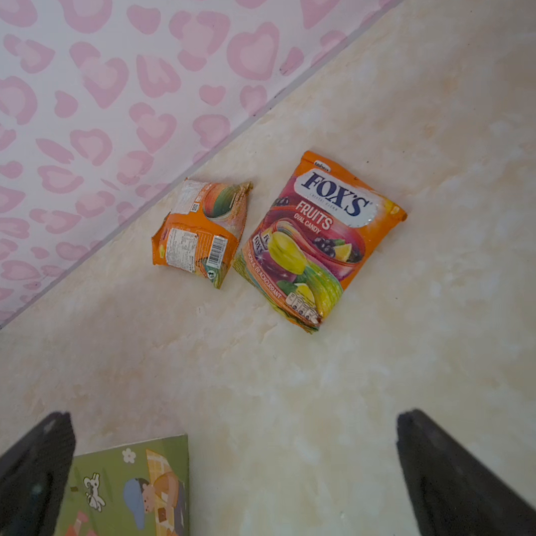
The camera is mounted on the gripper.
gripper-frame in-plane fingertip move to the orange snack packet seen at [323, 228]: 9 cm right; 5 cm down.
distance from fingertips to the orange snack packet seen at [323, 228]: 26 cm.
